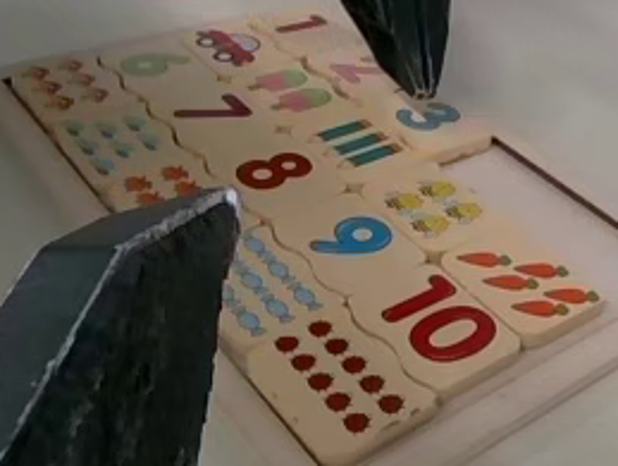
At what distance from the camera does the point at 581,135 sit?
0.29 metres

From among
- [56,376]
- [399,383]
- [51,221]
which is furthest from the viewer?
[51,221]

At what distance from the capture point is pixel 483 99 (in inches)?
12.17

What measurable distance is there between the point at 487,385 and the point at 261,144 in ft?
0.35

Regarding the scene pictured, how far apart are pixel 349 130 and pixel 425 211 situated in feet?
0.15

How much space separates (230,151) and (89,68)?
0.07 m

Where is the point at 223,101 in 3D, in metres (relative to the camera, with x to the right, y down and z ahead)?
(-0.026, -0.041, 0.295)

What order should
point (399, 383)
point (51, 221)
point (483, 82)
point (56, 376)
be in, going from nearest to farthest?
point (56, 376)
point (399, 383)
point (51, 221)
point (483, 82)

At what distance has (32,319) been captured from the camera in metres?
0.07

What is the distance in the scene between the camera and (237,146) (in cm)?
27.4

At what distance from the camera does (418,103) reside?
0.30 metres

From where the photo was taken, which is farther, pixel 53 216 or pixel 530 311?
pixel 53 216

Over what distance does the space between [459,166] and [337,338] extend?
0.09 metres

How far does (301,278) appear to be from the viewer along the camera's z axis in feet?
0.75

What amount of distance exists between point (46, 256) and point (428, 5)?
0.21 m

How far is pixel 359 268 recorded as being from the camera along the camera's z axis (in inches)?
9.09

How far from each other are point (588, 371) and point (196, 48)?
0.18m

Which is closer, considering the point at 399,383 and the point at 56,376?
the point at 56,376

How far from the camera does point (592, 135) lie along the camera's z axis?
293 mm

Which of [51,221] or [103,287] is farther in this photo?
[51,221]

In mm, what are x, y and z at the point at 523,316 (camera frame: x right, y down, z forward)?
(51, 20, 217)

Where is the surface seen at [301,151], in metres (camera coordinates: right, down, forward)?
(-0.001, -0.023, 0.273)

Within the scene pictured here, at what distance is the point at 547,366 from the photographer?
208 mm
